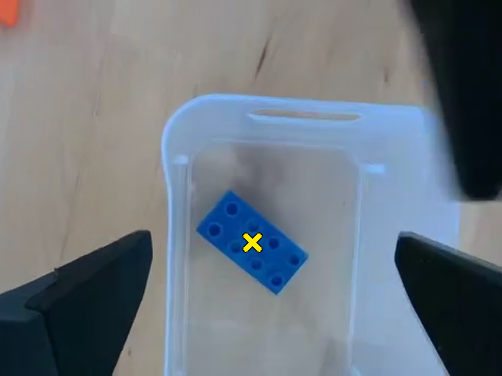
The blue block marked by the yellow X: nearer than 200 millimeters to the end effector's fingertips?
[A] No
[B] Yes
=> B
